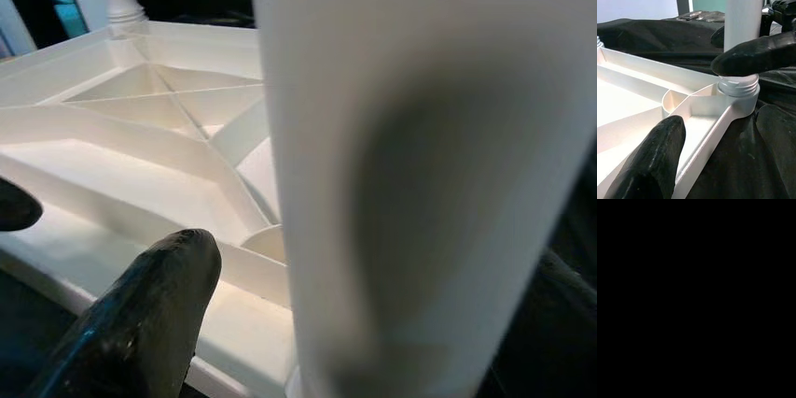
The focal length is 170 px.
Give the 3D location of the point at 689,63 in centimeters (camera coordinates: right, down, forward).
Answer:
(-1.4, -7.1, 33.0)

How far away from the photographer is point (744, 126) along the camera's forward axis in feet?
0.680

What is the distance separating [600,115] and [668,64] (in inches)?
6.42

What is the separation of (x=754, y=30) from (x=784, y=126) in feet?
0.362

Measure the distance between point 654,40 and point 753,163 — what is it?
1.129 feet

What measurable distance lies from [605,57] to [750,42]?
278 mm

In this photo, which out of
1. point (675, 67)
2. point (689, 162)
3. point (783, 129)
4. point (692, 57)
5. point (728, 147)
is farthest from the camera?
point (692, 57)

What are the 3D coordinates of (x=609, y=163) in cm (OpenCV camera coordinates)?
(-8.4, 6.2, 16.7)

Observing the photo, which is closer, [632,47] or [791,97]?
[791,97]

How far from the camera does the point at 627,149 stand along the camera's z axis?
0.177m

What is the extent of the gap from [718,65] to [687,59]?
0.660 feet

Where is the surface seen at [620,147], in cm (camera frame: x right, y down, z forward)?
(-7.9, 5.0, 18.0)

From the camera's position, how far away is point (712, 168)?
0.551 ft

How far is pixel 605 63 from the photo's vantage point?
0.318m

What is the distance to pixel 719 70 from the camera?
14.7cm

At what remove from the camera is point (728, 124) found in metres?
0.199

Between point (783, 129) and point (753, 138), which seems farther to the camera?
point (753, 138)

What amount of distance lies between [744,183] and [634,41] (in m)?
0.366

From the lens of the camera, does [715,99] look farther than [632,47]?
No

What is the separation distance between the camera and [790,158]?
0.066m

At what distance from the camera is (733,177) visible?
160mm

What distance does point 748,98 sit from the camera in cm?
19.2

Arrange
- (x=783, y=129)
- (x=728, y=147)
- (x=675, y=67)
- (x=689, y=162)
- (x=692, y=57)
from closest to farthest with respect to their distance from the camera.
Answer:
(x=783, y=129) < (x=689, y=162) < (x=728, y=147) < (x=675, y=67) < (x=692, y=57)
